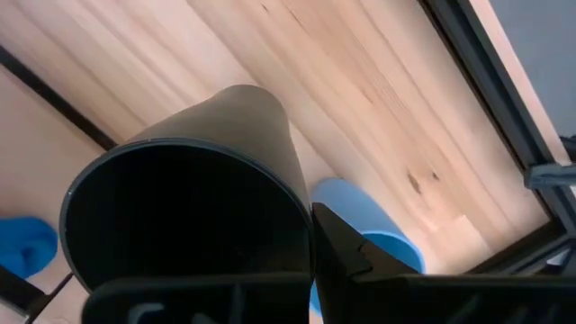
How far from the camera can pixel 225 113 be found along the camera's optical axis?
0.117 meters

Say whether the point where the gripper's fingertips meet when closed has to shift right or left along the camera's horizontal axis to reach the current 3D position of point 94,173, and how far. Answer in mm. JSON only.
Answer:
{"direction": "left", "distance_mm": 70}

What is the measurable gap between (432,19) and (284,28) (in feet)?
0.390

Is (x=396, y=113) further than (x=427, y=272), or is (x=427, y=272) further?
(x=427, y=272)

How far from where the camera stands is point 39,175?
265 millimetres

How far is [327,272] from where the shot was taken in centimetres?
7.9

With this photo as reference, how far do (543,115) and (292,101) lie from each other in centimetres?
23.0

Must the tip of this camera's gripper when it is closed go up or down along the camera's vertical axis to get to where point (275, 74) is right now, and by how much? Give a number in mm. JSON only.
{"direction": "up", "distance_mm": 93}

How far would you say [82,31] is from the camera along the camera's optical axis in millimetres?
226

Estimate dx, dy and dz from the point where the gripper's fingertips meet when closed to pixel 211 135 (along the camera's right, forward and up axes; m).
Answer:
(-0.032, -0.027, 0.026)

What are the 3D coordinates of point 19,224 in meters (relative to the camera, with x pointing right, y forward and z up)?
(-0.248, 0.268, -0.057)

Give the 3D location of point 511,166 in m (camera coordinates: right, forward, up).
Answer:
(0.221, 0.284, -0.003)

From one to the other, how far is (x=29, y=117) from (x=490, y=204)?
441 millimetres

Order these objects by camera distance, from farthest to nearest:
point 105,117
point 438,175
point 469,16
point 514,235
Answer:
point 514,235
point 438,175
point 105,117
point 469,16

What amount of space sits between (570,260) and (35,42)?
545mm

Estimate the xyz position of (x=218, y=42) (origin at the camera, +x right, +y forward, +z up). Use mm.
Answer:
(-55, 233, 97)

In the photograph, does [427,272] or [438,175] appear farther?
[427,272]

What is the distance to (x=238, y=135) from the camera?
91mm

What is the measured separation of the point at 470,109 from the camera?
10.29 inches

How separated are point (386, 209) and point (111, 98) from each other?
272 millimetres

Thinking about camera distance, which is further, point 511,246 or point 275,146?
point 511,246

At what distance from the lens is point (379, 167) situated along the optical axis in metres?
0.277

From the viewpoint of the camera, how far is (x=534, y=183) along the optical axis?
27.5 cm

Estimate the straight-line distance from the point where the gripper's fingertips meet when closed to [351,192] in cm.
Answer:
14.8

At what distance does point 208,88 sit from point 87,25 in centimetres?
10.1

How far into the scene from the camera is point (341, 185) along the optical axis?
263 mm

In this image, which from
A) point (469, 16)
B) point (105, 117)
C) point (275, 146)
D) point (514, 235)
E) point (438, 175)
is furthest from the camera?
point (514, 235)
